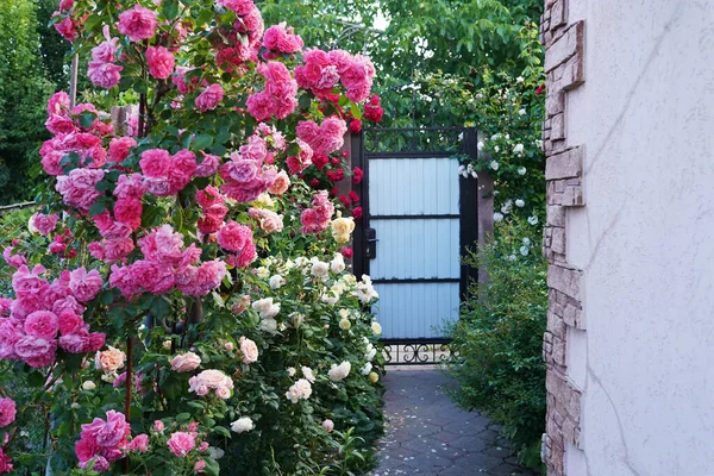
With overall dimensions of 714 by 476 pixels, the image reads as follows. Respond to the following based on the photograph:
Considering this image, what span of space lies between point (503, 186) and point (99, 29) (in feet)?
15.5

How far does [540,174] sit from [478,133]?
64cm

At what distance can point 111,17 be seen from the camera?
7.75ft

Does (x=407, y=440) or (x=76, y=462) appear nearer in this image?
(x=76, y=462)

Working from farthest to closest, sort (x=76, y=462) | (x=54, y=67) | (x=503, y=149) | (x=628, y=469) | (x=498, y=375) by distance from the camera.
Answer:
1. (x=54, y=67)
2. (x=503, y=149)
3. (x=498, y=375)
4. (x=76, y=462)
5. (x=628, y=469)

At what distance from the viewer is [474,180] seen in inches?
263

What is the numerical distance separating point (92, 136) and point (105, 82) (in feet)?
0.54

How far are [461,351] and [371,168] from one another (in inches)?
105

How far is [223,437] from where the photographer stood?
3.36m

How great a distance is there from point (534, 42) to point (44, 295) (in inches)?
260

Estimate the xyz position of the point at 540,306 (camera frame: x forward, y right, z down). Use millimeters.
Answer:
(3998, 960, 357)

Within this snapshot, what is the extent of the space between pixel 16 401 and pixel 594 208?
2008 millimetres

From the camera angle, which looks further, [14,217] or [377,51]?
[377,51]

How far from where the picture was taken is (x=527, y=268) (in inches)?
189

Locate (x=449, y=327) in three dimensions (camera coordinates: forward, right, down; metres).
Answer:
(5.46, 0.66, 0.64)

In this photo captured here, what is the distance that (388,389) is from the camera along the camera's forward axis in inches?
232

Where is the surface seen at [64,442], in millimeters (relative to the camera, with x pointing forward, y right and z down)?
(2379, -908, 634)

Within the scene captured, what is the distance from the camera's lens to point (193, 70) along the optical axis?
7.77ft

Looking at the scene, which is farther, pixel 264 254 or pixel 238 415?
pixel 264 254

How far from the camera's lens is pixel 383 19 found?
9555 mm

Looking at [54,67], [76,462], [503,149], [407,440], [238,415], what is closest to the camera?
[76,462]

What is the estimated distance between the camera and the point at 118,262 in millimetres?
2393

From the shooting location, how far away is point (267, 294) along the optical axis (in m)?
3.62
